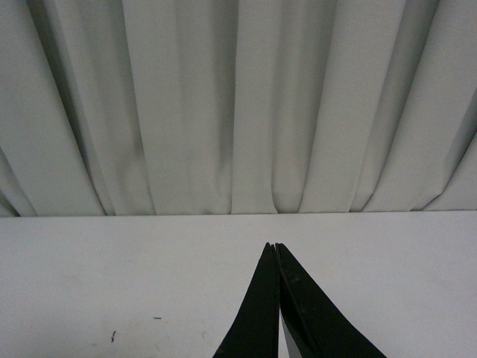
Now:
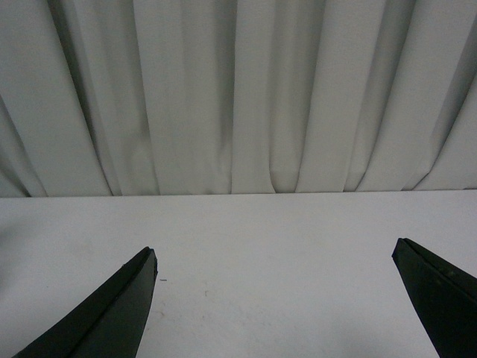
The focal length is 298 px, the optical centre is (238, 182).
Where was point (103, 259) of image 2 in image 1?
[93, 291]
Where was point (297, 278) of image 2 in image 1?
hidden
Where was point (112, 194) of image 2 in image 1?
[105, 213]
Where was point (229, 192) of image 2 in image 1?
[229, 212]
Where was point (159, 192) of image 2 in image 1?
[154, 212]
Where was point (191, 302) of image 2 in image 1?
[187, 344]
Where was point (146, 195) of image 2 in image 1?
[141, 214]
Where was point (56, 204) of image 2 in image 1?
[45, 224]
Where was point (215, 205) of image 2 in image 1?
[214, 226]
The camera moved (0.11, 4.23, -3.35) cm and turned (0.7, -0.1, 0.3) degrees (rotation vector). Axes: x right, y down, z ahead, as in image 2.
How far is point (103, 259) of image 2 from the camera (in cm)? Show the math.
Same point in image 1: (93, 291)
Lens distortion: small
With the camera's turn undone = (93, 291) rotated by (-0.7, 0.1, -0.3) degrees = (94, 296)
Disparity in y = 296 − 259 = 37 px
Pixels from centre = 296 − 182 = 114 px
Depth = (focal length × move down − pixels from centre × move ahead) ÷ disparity = (298 × 4.23 − 114 × (-3.35)) ÷ 37 = (1260.54 − (-381.9)) ÷ 37 = 1642.44 ÷ 37 = 44.4 cm
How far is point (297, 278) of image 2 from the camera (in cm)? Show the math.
Same point in image 1: hidden, so can't triangulate
Depth ≈ 41.1 cm
